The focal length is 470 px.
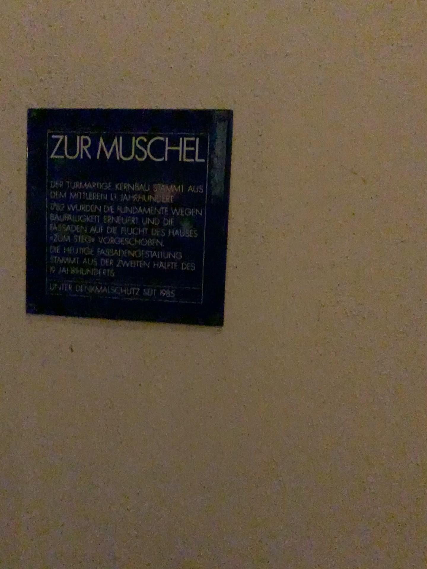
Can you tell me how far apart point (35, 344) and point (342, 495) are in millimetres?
465

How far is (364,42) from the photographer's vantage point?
1.89 ft

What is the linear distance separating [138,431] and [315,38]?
56 cm

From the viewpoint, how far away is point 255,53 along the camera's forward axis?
1.95 feet

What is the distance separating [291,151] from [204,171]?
0.37ft

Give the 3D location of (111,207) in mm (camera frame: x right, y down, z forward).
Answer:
(-136, -96, 636)

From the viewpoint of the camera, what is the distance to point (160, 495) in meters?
0.66

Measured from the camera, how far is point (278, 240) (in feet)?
2.00

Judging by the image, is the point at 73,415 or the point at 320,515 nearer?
the point at 320,515

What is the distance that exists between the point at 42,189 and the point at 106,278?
0.15 metres

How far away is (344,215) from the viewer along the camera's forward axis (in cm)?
59

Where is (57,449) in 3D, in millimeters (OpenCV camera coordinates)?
(-222, 245, 680)

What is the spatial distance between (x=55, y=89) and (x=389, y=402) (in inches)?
23.7

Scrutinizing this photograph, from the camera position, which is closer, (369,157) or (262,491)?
(369,157)

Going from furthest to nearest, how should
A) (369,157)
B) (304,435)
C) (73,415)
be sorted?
(73,415) > (304,435) > (369,157)

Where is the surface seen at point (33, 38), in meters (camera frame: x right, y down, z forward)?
(-0.24, -0.32, 0.64)

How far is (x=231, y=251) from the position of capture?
2.04ft

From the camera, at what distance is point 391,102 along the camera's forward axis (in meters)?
0.57

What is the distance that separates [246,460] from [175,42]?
0.56m

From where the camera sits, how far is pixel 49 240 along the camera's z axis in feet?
2.14

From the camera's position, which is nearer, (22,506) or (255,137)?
(255,137)

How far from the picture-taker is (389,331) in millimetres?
597

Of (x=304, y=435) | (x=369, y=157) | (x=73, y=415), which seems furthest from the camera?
(x=73, y=415)
